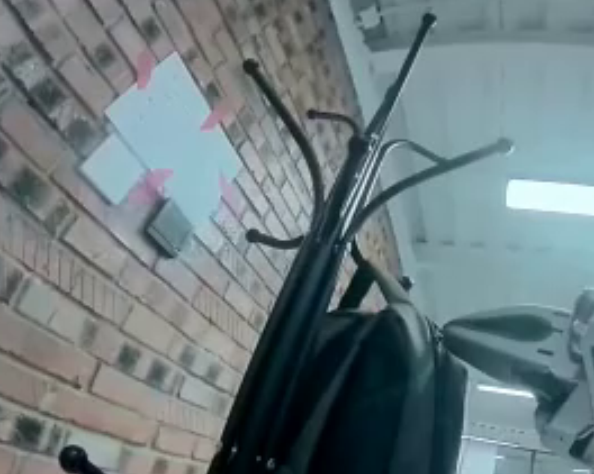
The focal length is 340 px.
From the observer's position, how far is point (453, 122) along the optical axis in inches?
65.97

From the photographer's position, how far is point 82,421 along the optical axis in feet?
1.577

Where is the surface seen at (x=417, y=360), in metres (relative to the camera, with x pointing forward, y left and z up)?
(0.248, -0.096, -0.098)

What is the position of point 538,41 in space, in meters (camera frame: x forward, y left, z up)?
(1.164, -0.934, 0.880)

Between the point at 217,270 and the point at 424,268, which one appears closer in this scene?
the point at 217,270

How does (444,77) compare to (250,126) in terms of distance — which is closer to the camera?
(250,126)

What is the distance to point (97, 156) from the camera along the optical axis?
546mm

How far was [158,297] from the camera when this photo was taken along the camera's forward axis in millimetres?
642

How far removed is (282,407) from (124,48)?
2.083 ft

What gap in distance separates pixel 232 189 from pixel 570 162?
174.7 cm

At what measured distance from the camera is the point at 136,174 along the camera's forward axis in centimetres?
60.8

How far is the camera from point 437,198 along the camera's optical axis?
2097mm

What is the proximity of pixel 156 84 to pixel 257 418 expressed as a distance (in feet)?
2.037

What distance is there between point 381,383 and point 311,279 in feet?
0.424

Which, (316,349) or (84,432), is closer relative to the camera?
(316,349)

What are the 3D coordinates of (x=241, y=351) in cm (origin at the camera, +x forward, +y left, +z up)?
(83.6, 14.7, -28.5)

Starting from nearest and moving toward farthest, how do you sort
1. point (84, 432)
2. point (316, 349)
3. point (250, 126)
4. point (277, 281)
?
point (316, 349), point (84, 432), point (250, 126), point (277, 281)

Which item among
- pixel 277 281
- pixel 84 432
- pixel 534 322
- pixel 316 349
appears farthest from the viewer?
pixel 277 281

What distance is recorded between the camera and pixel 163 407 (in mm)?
621

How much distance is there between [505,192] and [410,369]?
198.9 cm

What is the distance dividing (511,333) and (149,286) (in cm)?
59.8

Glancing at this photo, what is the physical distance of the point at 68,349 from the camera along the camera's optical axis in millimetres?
485

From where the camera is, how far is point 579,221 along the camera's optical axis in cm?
169.2
